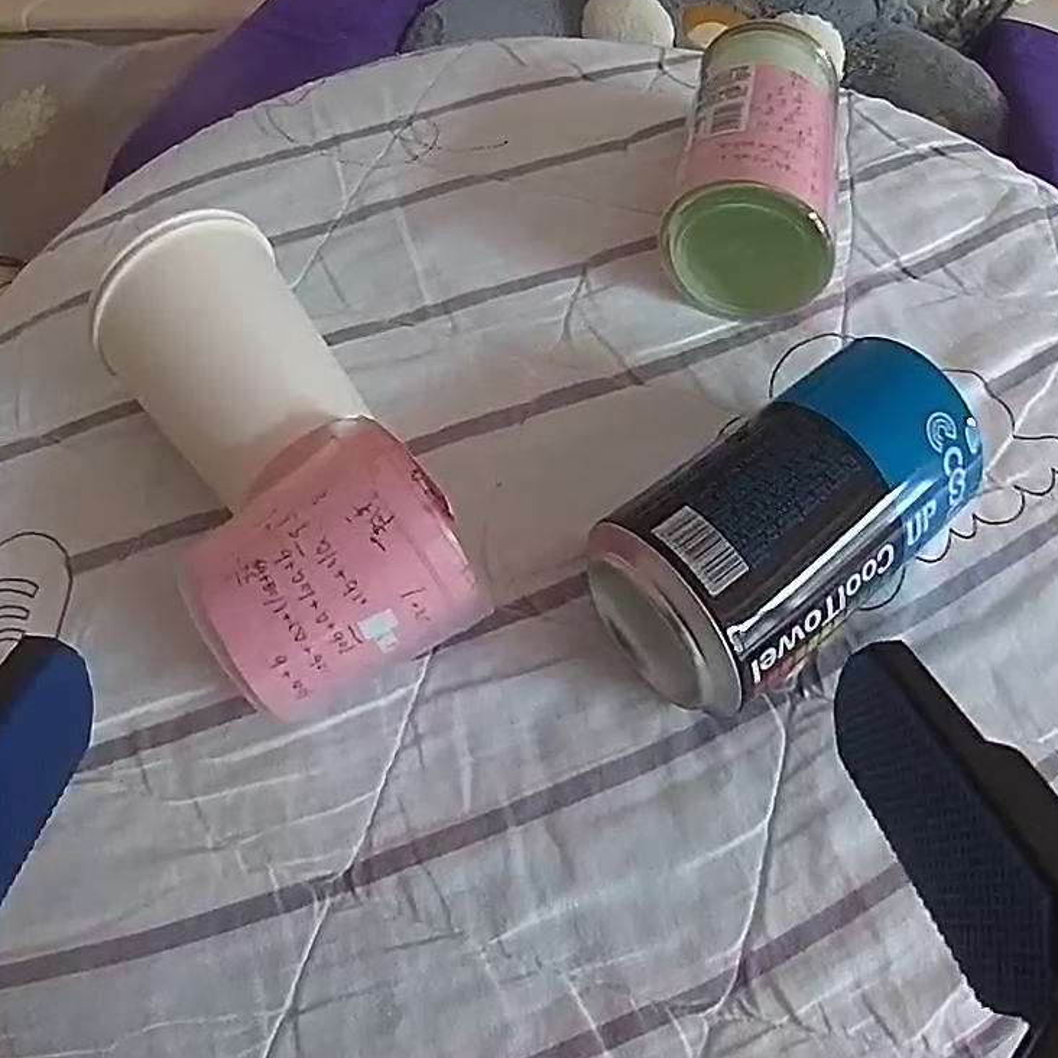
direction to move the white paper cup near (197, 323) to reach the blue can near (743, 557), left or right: right
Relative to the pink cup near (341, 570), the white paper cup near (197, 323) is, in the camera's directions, 5.2 cm left, 6.4 cm up and 5.5 cm forward.
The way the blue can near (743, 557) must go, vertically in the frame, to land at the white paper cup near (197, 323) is up.
